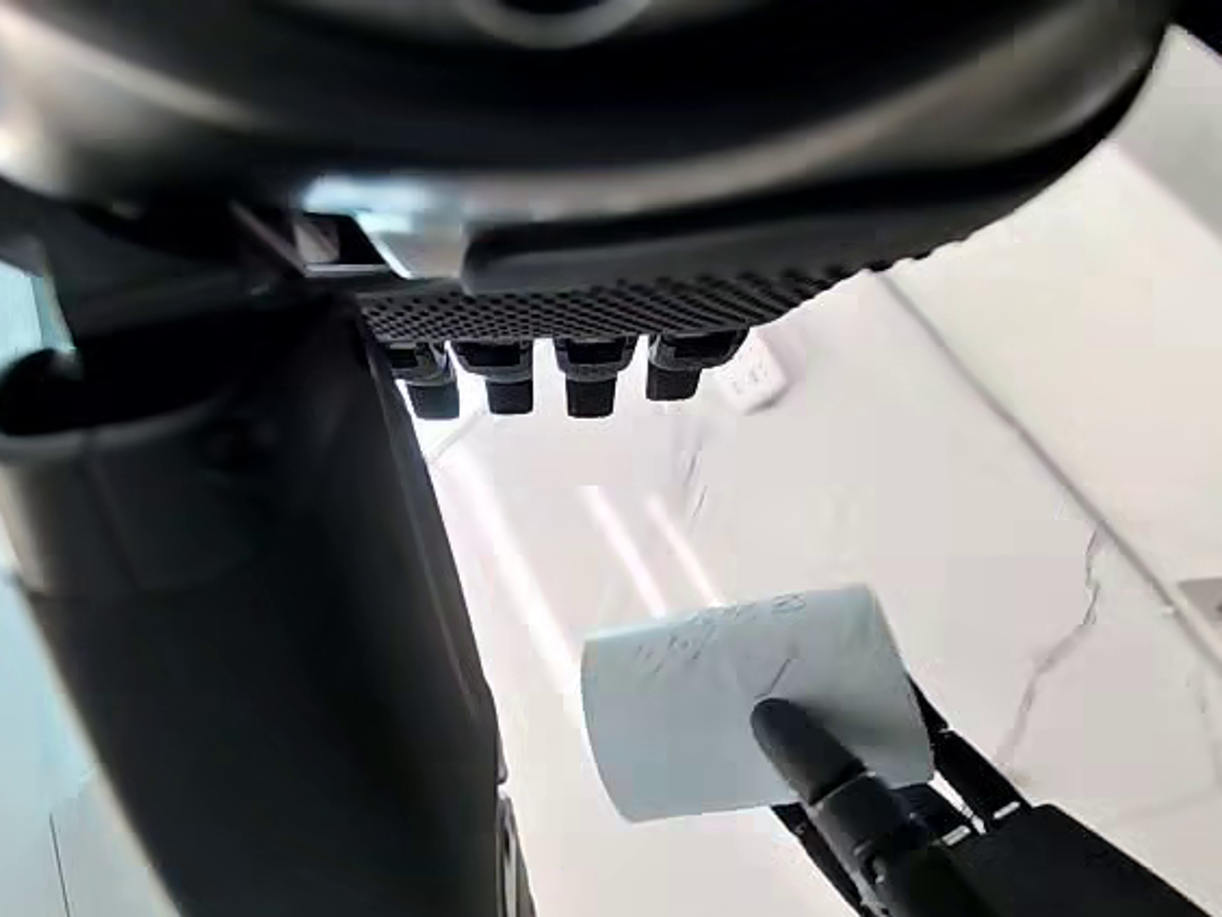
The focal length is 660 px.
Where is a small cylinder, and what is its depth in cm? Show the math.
Position in the image: (746, 696)
Endpoints: (587, 730), (909, 681)
Size in the image = √((909 − 587)² + (730 − 681)²) = 326 px
Real size ≈ 11.1 cm
Depth = focal length × real size ÷ size in the image = 660 × 11.1 ÷ 326 = 22.5 cm
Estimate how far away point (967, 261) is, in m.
0.66
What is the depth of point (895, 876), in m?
0.18
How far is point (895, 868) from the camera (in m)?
0.18
